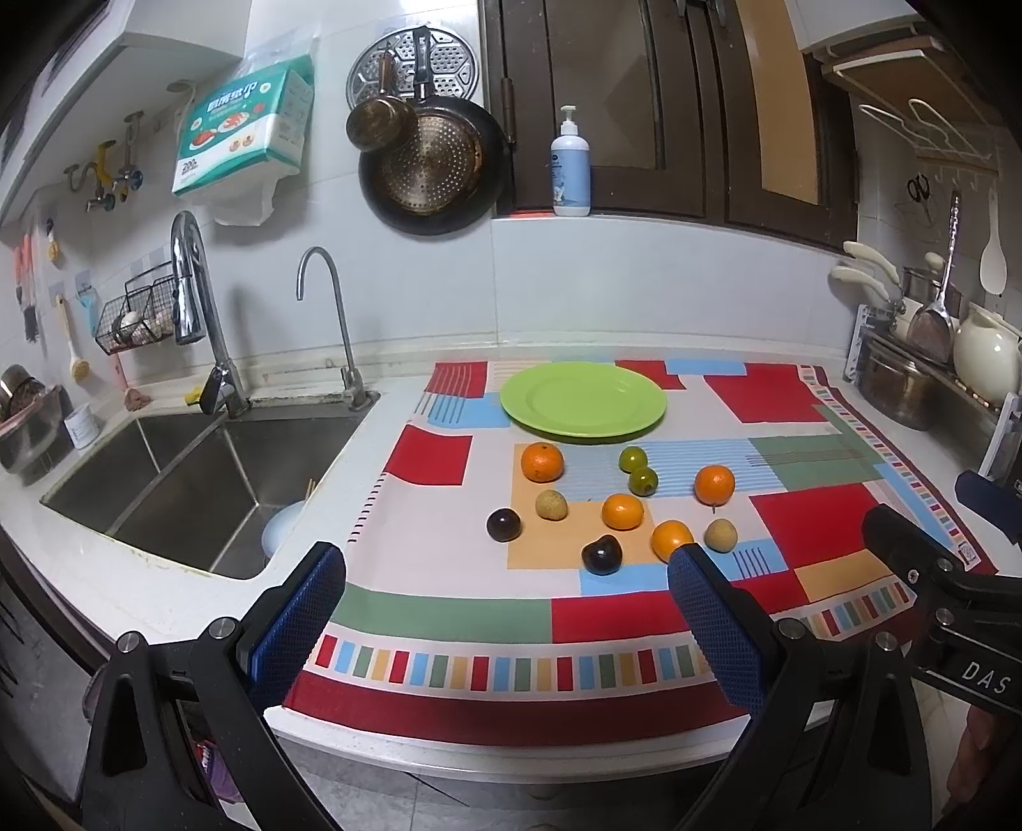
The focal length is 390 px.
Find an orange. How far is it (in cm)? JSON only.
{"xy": [541, 459], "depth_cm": 37.1}
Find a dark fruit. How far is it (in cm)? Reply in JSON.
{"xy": [601, 555], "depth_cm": 27.2}
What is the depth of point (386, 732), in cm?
17.6
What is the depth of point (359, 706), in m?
0.190
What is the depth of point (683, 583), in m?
0.097
